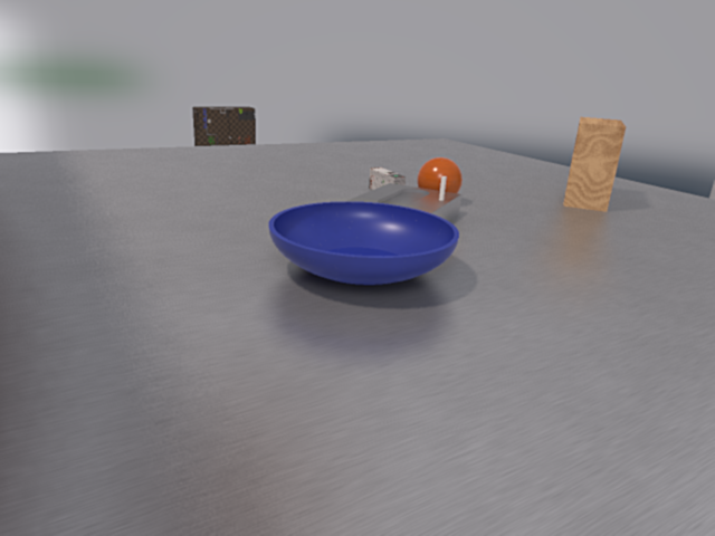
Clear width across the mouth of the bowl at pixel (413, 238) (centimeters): 17.3 cm
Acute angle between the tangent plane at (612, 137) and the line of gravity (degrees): 0 deg
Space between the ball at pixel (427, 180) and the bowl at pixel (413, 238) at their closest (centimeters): 19.5 cm
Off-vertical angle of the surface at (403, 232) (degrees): 49 deg
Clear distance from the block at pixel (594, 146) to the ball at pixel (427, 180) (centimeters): 16.6 cm
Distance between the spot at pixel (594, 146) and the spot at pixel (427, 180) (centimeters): 25.4 cm
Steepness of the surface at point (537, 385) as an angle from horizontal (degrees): 0 deg
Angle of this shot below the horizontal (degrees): 21 deg
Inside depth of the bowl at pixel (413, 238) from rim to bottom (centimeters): 4.0 cm
